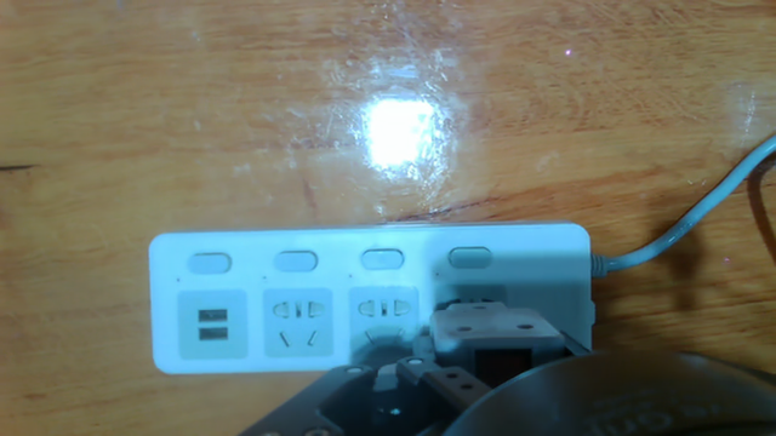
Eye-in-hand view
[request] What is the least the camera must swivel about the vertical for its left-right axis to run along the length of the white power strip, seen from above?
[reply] ~2°
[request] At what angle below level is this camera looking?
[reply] ~86°
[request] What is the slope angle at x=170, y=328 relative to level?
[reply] ~1°
